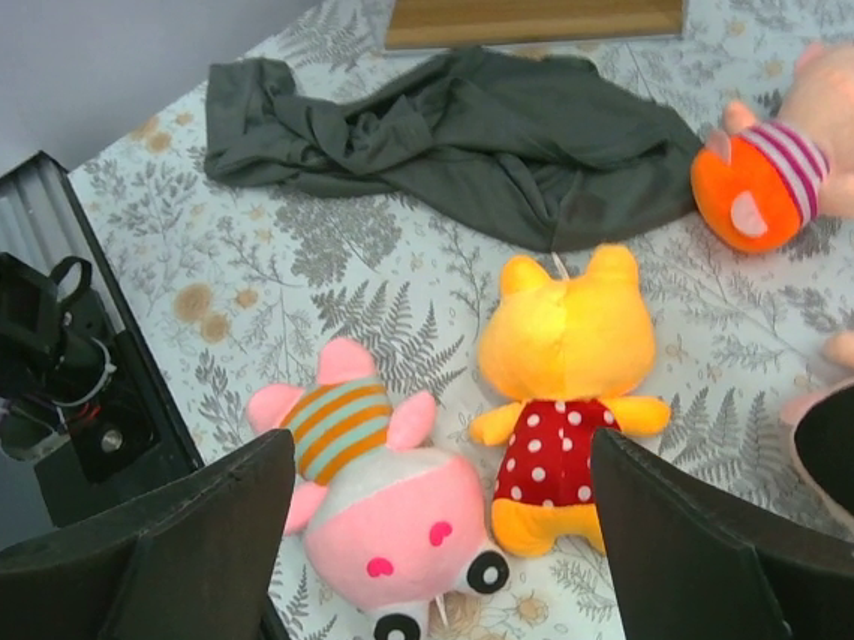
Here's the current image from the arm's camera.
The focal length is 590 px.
Distance from the fingertips to the striped shirt located at 342,426: 25.6 centimetres.
